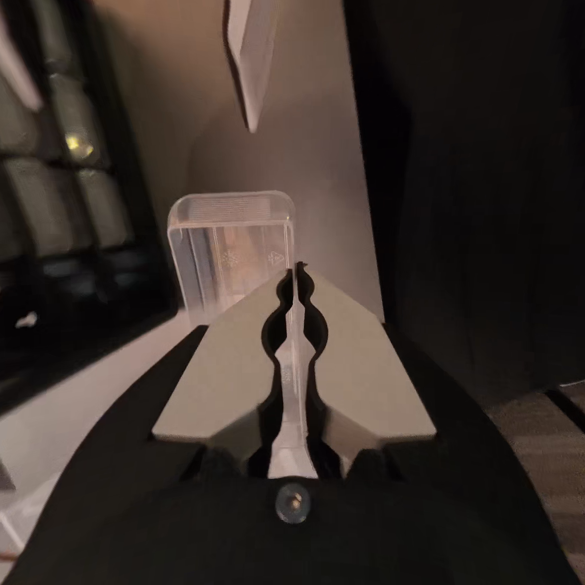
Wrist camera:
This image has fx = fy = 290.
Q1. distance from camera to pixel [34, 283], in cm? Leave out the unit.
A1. 17.9

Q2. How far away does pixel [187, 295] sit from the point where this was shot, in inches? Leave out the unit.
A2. 6.8

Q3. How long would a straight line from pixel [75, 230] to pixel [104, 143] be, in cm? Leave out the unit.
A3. 8.6

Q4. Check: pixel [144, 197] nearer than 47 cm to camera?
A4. Yes.

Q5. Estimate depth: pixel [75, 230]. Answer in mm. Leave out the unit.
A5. 205

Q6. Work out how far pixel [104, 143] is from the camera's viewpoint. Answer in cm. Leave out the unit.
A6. 24.2

